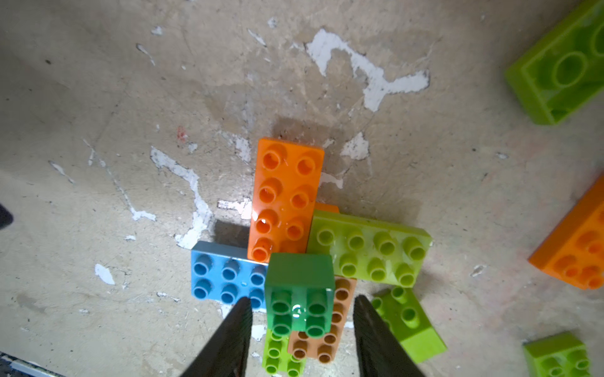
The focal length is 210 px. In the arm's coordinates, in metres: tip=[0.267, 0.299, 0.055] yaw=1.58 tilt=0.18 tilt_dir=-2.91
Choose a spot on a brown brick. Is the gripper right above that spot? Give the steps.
Brown brick: at (327, 345)
Going straight down, the gripper lands at: (302, 305)
Error right in the picture ≈ 0.015 m
Error up in the picture ≈ -0.054 m
Picture right, in the arm's axes = (cos(yaw), sin(yaw)) = (cos(1.58), sin(1.58)) = (-0.009, 1.000)
Picture up, in the arm's axes = (-sin(yaw), cos(yaw)) = (-1.000, -0.009)
Move = error right × picture right + error up × picture up = 0.015 × (-0.009, 1.000) + (-0.054) × (-1.000, -0.009) = (0.054, 0.015) m
New position = tip + move = (0.267, 0.299) + (0.054, 0.015) = (0.321, 0.314) m
Length of the move = √(0.054² + 0.015²) = 0.056 m
Lined up (within 0.02 m)? 0.056 ≥ 0.02, so no
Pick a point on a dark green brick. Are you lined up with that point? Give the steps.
Dark green brick: at (298, 293)
Going straight down, the gripper lands at: (302, 305)
Error right in the picture ≈ -0.002 m
Error up in the picture ≈ 0.005 m
Picture right, in the arm's axes = (cos(yaw), sin(yaw)) = (cos(1.58), sin(1.58)) = (-0.009, 1.000)
Picture up, in the arm's axes = (-sin(yaw), cos(yaw)) = (-1.000, -0.009)
Move = error right × picture right + error up × picture up = -0.002 × (-0.009, 1.000) + 0.005 × (-1.000, -0.009) = (-0.005, -0.002) m
New position = tip + move = (0.267, 0.299) + (-0.005, -0.002) = (0.262, 0.297) m
Length of the move = √((-0.005)² + (-0.002)²) = 0.005 m
Lined up (within 0.02 m)? 0.005 < 0.02, so yes
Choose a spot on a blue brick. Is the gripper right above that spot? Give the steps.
Blue brick: at (226, 274)
Going straight down, the gripper lands at: (302, 305)
Error right in the picture ≈ -0.045 m
Error up in the picture ≈ -0.005 m, after correcting for the viewing angle (in raw pixels, the point is above the landing spot)
Picture right, in the arm's axes = (cos(yaw), sin(yaw)) = (cos(1.58), sin(1.58)) = (-0.009, 1.000)
Picture up, in the arm's axes = (-sin(yaw), cos(yaw)) = (-1.000, -0.009)
Move = error right × picture right + error up × picture up = -0.045 × (-0.009, 1.000) + (-0.005) × (-1.000, -0.009) = (0.005, -0.045) m
New position = tip + move = (0.267, 0.299) + (0.005, -0.045) = (0.272, 0.254) m
Length of the move = √(0.005² + (-0.045)²) = 0.045 m
Lined up (within 0.02 m)? 0.045 ≥ 0.02, so no
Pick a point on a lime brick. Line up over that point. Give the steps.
Lime brick: at (369, 251)
Going straight down, the gripper lands at: (302, 305)
Error right in the picture ≈ 0.034 m
Error up in the picture ≈ 0.013 m
Picture right, in the arm's axes = (cos(yaw), sin(yaw)) = (cos(1.58), sin(1.58)) = (-0.009, 1.000)
Picture up, in the arm's axes = (-sin(yaw), cos(yaw)) = (-1.000, -0.009)
Move = error right × picture right + error up × picture up = 0.034 × (-0.009, 1.000) + 0.013 × (-1.000, -0.009) = (-0.013, 0.034) m
New position = tip + move = (0.267, 0.299) + (-0.013, 0.034) = (0.254, 0.333) m
Length of the move = √((-0.013)² + 0.034²) = 0.036 m
Lined up before moving (within 0.02 m)? 0.036 ≥ 0.02, so no
